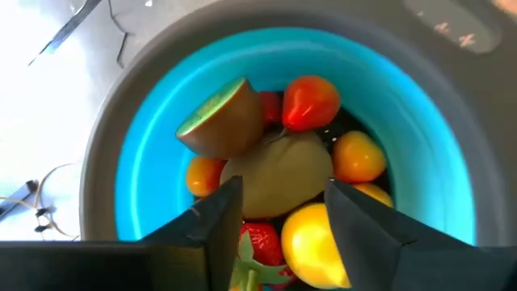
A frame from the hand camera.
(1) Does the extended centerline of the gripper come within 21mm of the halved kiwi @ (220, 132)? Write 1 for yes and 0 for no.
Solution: 0
